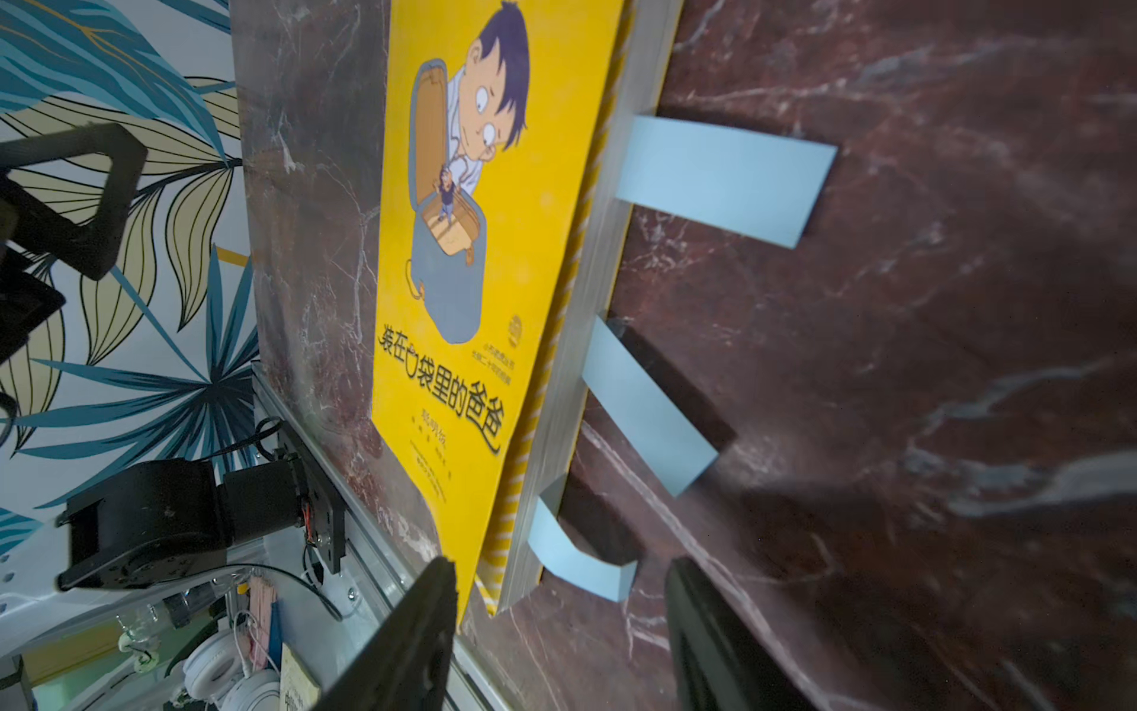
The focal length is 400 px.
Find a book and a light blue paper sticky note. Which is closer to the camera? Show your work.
Book: at (519, 85), depth ≈ 11.8 cm
Light blue paper sticky note: at (732, 179), depth ≈ 9.4 cm
Depths: 9.4 < 11.8
Closer: light blue paper sticky note
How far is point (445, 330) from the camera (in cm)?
16.4
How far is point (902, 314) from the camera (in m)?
0.077
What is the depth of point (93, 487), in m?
0.307
